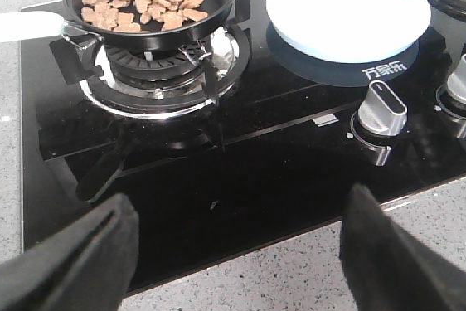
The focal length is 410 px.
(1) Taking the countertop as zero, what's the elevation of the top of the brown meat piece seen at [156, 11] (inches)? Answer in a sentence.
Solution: It reaches 3.1 inches.
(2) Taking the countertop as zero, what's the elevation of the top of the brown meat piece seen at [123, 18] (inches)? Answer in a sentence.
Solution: It reaches 2.8 inches.
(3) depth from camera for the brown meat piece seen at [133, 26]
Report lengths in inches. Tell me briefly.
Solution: Somewhere near 14.9 inches.
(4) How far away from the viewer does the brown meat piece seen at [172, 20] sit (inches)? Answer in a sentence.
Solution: The brown meat piece seen at [172, 20] sits about 14.7 inches away.
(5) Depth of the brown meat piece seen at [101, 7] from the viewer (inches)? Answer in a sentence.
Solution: It's 15.7 inches away.
